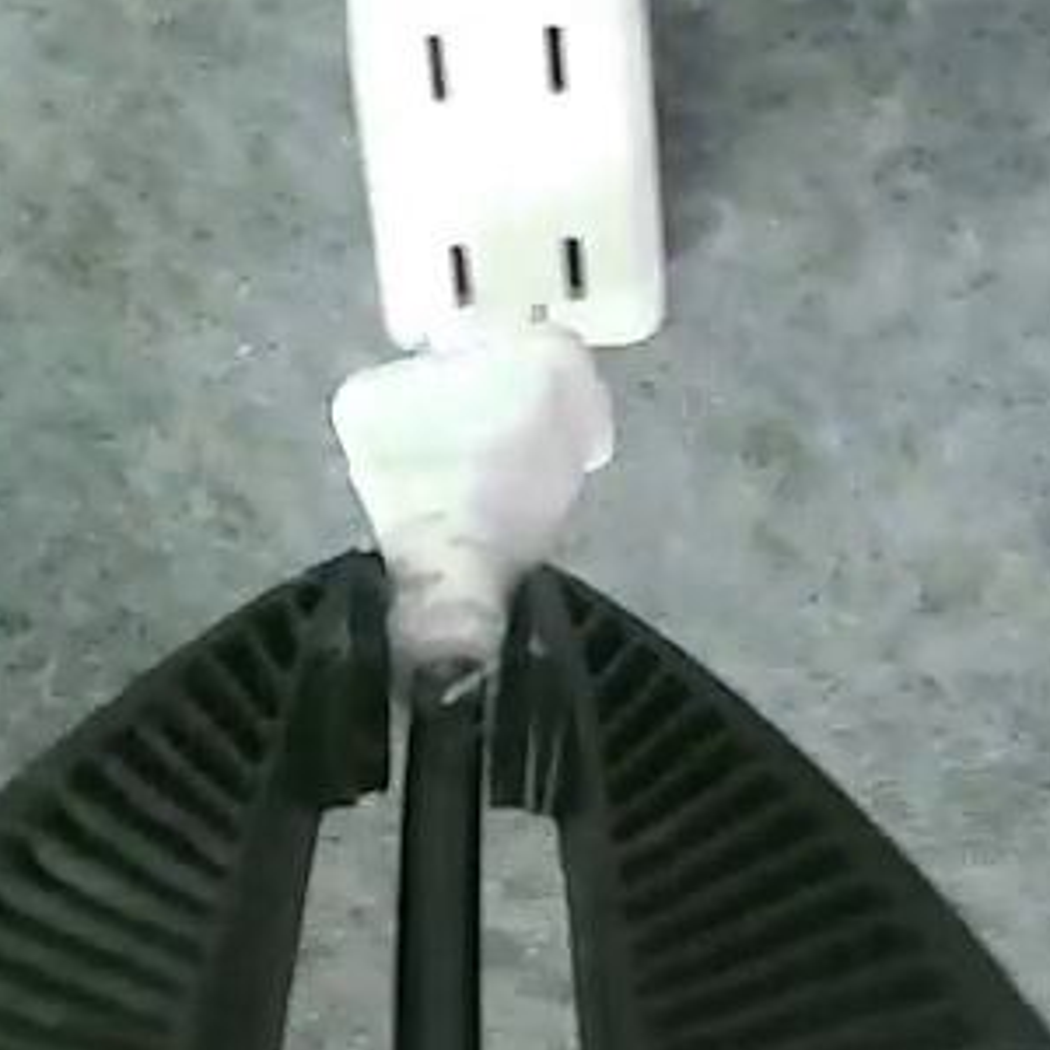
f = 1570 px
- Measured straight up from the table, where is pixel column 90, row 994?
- Roughly 4.3 inches.
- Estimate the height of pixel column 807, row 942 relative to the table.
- Roughly 3.9 inches.
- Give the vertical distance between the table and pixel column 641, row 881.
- Roughly 3.7 inches.
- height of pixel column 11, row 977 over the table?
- Roughly 4.3 inches.
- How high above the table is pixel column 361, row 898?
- Roughly 0.0 inches.
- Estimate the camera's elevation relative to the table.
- Roughly 6.9 inches.
